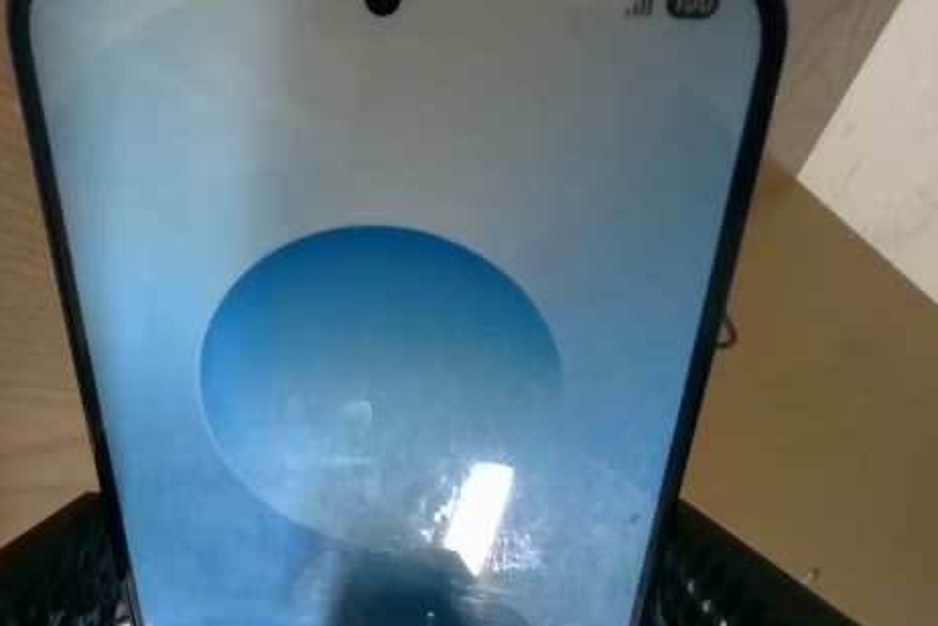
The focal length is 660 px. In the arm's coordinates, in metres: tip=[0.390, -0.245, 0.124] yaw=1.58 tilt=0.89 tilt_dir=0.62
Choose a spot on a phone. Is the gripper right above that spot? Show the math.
Phone: pixel (396, 145)
Going straight down, the gripper lands at: (383, 532)
Error right in the image ~ 0.021 m
Error up in the image ~ 0.043 m
Image right, in the arm's axes = (cos(yaw), sin(yaw)) = (cos(1.58), sin(1.58)) = (-0.009, 1.000)
Image up, in the arm's axes = (-sin(yaw), cos(yaw)) = (-1.000, -0.009)
Move = error right * image right + error up * image up = 0.021 * (-0.009, 1.000) + 0.043 * (-1.000, -0.009) = (-0.043, 0.021) m
New position = tip + move = (0.390, -0.245) + (-0.043, 0.021) = (0.347, -0.224) m
Length of the move = sqrt((-0.043)**2 + 0.021**2) = 0.048 m
Lined up (within 0.02 m)? 0.048 >= 0.02, so no
